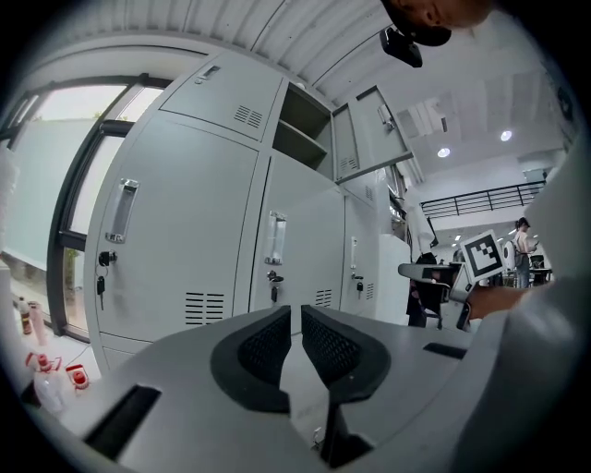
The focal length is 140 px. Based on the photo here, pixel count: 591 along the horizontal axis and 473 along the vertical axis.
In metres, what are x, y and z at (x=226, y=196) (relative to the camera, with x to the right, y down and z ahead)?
(-0.135, -0.081, 0.250)

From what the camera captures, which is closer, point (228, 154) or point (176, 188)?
point (176, 188)

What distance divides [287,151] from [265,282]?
0.541m

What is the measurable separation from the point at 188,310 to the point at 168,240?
0.410ft

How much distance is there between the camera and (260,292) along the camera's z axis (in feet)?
0.888

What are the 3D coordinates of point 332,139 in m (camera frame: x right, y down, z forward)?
(0.153, -0.406, 0.499)

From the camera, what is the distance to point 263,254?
0.283m

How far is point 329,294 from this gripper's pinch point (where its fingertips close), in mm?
309

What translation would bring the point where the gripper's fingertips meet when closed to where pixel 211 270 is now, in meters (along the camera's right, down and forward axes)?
(-0.157, 0.004, 0.113)

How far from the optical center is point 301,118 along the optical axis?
56.9cm

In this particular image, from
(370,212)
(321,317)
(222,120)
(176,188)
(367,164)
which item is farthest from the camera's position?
(370,212)

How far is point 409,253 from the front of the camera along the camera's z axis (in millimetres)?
855

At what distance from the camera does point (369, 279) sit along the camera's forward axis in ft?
1.751

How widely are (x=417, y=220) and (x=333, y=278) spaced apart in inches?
50.64

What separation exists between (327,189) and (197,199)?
35.6cm

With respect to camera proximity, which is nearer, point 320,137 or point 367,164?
point 367,164

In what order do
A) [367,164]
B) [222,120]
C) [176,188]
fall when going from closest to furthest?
[176,188] < [222,120] < [367,164]

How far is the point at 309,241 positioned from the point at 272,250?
0.108m

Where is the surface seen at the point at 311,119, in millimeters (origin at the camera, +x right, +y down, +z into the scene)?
(79, -592, 573)

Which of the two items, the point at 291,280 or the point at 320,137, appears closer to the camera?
the point at 291,280

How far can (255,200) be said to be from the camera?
0.283 metres

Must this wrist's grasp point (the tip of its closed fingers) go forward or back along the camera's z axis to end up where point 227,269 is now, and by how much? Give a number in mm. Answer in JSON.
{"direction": "forward", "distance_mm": 129}

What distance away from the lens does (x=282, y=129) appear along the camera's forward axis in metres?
0.441

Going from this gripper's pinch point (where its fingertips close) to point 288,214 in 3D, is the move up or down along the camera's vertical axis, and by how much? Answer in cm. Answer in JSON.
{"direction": "up", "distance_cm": 10.8}

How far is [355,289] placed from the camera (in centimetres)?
46.1

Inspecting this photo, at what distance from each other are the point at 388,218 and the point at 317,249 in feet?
2.821

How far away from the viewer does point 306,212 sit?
1.184ft
